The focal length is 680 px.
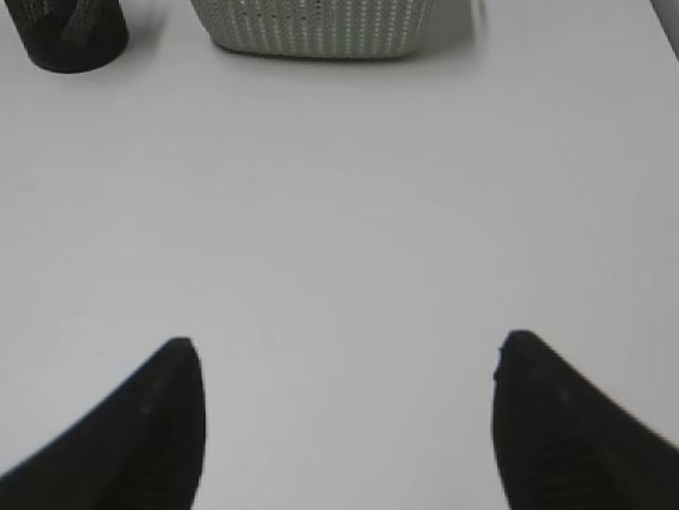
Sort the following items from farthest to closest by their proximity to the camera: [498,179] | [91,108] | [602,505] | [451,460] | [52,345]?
[91,108]
[498,179]
[52,345]
[451,460]
[602,505]

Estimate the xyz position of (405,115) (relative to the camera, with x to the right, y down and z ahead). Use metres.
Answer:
(0.046, -0.096, 0.469)

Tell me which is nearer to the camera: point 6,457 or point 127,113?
point 6,457

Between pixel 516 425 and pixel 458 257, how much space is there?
0.292 m

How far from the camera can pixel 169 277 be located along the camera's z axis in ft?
1.283

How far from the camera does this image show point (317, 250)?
0.401m

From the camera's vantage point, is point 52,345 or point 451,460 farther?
point 52,345

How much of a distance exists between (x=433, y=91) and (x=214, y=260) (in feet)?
0.662

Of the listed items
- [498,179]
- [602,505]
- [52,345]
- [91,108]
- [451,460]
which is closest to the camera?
[602,505]

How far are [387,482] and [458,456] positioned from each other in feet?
0.120

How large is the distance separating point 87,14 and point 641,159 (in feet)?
1.263

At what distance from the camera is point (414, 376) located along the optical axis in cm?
35.2

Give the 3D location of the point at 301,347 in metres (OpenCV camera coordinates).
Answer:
(-0.020, 0.049, 0.363)

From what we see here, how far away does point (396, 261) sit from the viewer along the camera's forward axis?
1.295 feet

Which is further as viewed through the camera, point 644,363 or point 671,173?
point 671,173

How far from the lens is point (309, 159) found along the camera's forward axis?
445mm

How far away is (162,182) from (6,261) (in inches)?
3.91

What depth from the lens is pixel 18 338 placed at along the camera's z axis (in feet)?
1.212

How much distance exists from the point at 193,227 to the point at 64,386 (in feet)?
0.375

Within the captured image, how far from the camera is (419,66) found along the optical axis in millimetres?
500

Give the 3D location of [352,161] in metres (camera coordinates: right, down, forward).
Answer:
(0.009, -0.061, 0.443)

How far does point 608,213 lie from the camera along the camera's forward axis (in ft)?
1.359

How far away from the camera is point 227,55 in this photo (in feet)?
1.672
